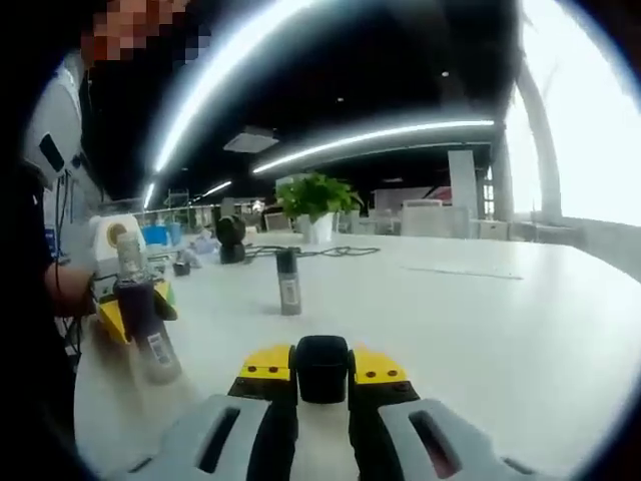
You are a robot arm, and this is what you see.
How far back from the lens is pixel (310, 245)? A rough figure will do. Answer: In camera coordinates, pixel (310, 245) has a depth of 0.9 metres.
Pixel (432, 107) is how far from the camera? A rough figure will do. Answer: Pixel (432, 107) sits 2.6 metres from the camera.
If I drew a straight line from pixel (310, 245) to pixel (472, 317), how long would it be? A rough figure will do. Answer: A straight line from pixel (310, 245) to pixel (472, 317) would be 0.7 metres long.
